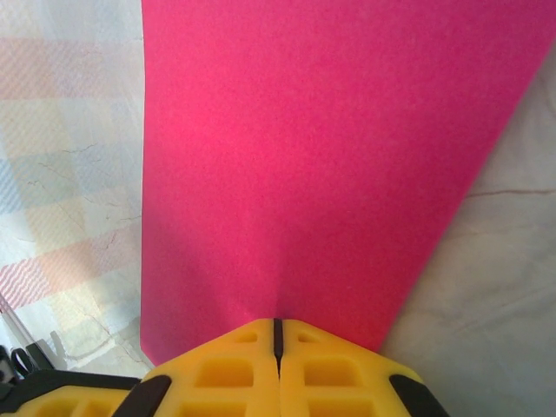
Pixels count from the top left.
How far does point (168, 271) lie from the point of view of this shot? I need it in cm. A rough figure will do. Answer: 13
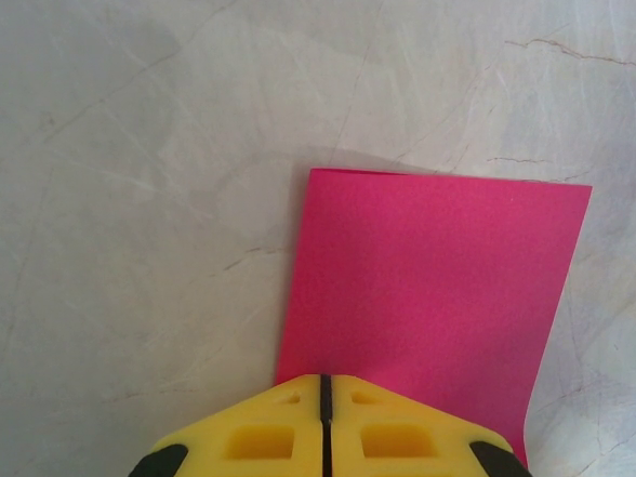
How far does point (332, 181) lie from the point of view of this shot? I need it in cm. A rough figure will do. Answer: 8
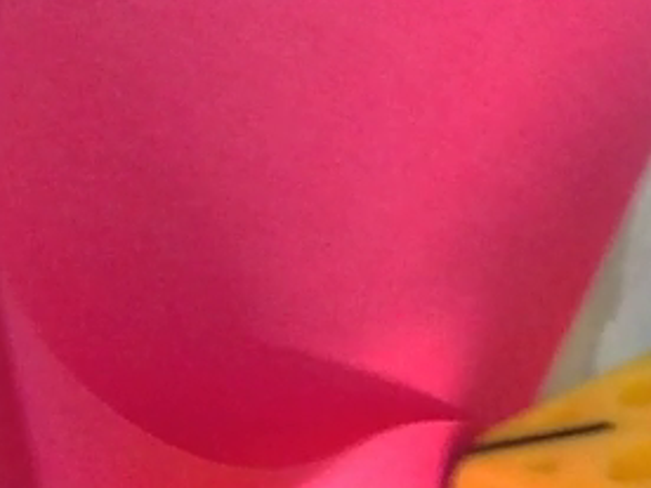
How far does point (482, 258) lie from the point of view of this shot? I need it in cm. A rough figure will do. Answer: 12
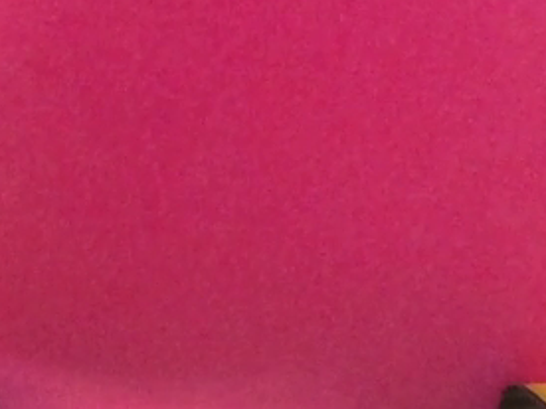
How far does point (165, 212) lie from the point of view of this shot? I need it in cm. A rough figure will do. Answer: 9
